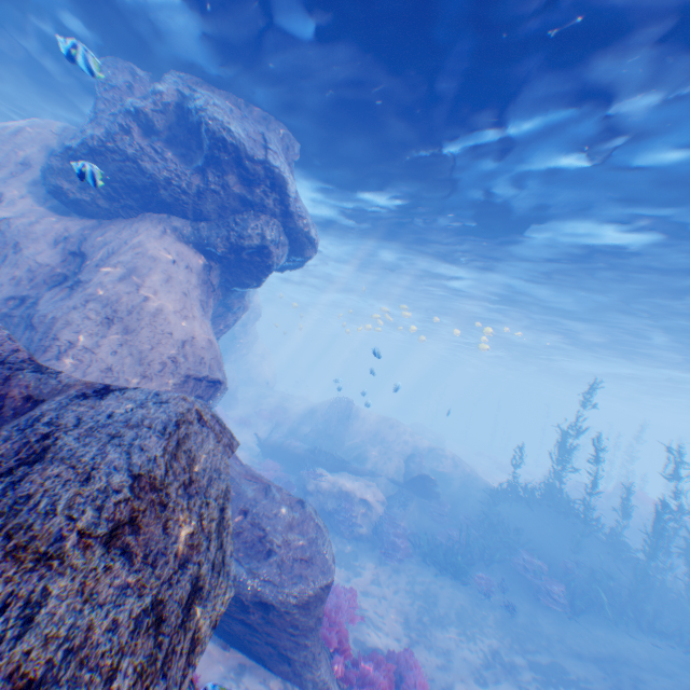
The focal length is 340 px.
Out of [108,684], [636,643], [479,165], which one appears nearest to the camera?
[108,684]

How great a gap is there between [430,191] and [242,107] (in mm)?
6410

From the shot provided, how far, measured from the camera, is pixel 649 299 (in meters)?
15.4

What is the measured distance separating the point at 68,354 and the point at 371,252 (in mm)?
15484

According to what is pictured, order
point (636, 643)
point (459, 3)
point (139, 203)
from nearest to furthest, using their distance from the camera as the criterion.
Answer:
point (459, 3)
point (139, 203)
point (636, 643)

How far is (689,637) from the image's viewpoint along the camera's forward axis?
1255 cm

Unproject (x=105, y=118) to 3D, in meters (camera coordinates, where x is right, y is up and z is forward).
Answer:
(-6.20, 5.87, 8.92)

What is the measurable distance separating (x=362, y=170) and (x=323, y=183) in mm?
2164

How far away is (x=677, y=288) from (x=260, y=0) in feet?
56.0

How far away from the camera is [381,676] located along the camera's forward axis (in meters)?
7.76

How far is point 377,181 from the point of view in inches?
479

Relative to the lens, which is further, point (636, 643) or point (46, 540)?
point (636, 643)

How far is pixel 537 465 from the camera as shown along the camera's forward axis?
47219 millimetres

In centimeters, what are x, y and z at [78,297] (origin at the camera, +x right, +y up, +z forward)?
(-575, 103, 744)

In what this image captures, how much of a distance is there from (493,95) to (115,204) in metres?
9.58

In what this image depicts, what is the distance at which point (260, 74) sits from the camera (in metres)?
8.82

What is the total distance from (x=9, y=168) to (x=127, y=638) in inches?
495

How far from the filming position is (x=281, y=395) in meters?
32.7

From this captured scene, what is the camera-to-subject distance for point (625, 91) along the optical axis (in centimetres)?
665

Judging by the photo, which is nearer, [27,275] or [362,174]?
[27,275]

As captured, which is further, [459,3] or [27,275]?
[27,275]

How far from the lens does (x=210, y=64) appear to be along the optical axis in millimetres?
8922

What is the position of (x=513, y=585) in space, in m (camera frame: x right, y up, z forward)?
(6.73, -9.61, 13.76)
